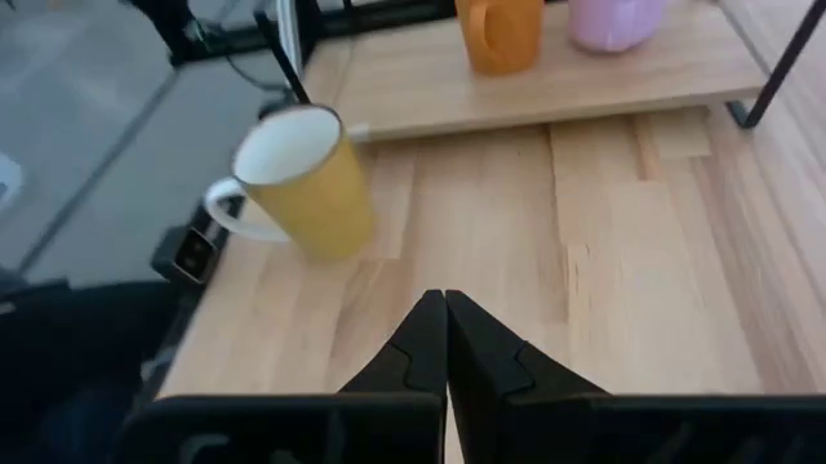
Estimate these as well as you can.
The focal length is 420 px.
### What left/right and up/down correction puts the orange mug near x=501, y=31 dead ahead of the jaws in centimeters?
7.3 right, 9.7 up

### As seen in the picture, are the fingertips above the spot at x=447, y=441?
yes

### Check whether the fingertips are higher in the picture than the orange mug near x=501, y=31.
no

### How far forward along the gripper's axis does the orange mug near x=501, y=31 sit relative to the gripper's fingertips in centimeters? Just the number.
32.9

